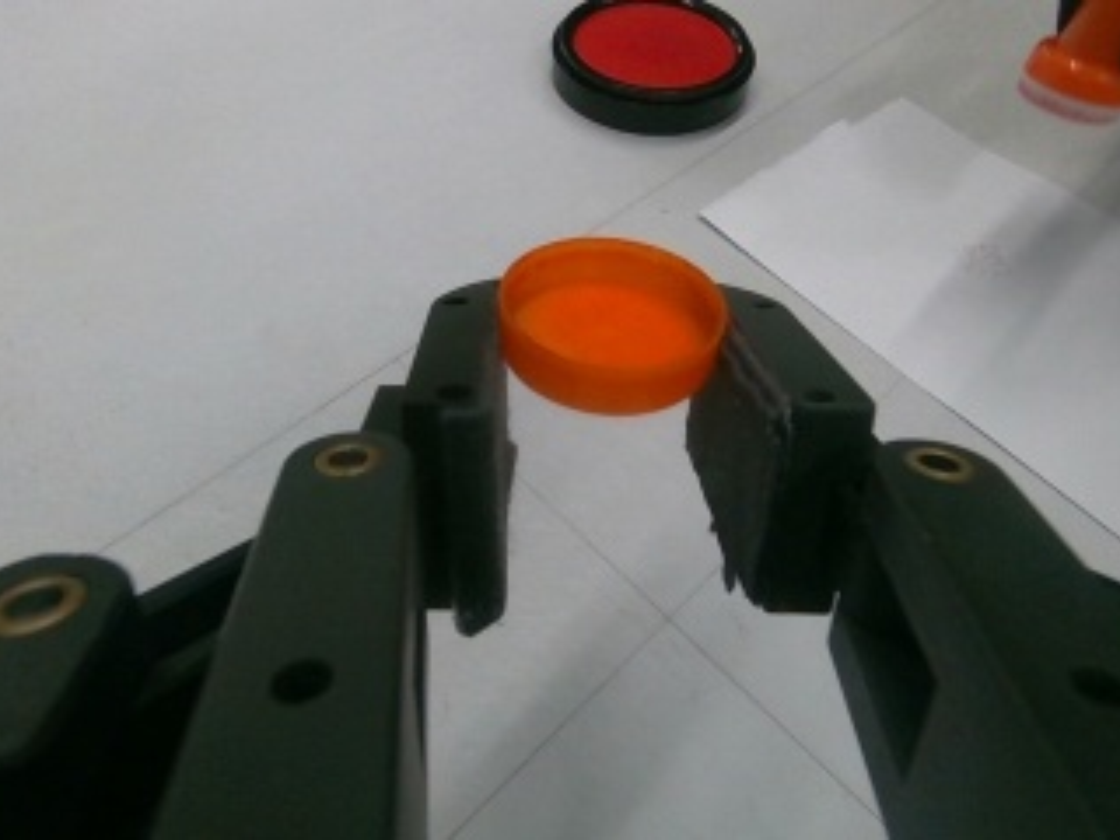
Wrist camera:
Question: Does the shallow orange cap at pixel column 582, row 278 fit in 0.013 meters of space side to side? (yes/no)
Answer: no

